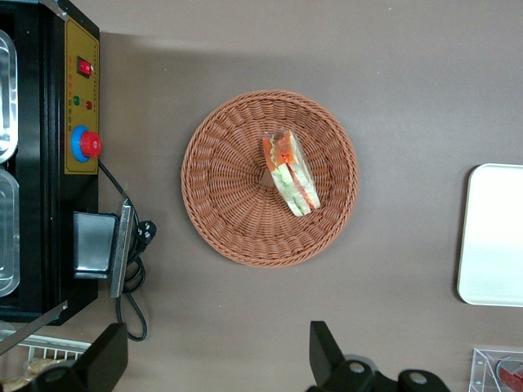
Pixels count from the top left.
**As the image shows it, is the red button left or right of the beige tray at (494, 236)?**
Left

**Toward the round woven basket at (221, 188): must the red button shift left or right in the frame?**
Right

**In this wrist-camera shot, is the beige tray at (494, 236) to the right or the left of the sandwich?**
Right

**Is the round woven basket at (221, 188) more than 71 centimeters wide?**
No

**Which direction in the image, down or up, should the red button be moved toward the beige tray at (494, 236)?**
Down

